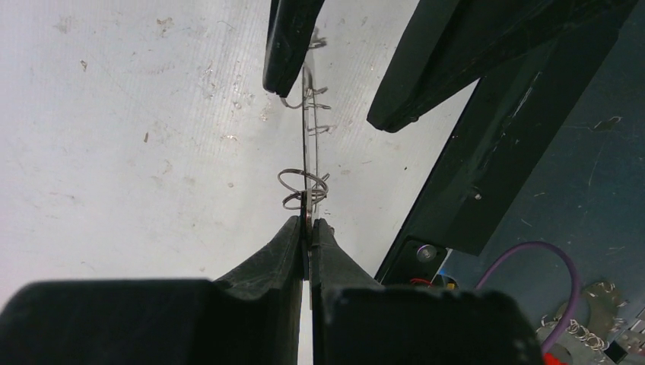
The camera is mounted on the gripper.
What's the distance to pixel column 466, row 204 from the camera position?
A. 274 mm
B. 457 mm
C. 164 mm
B

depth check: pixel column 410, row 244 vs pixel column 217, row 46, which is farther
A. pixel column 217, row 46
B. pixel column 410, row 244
B

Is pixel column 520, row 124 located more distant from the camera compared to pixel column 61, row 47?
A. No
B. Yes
B

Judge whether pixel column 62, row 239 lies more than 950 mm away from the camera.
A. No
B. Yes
A

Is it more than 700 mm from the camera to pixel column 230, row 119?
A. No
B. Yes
A

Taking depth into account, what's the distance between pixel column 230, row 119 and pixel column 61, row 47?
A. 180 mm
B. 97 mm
A

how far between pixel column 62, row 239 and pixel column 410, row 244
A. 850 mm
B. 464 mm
B

